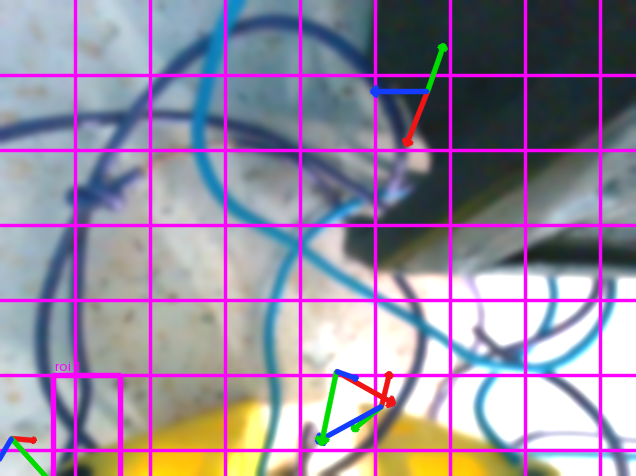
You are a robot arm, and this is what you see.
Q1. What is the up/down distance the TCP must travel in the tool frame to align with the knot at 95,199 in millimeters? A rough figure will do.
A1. 53 up

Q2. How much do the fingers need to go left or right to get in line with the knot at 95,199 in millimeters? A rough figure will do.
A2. 31 left

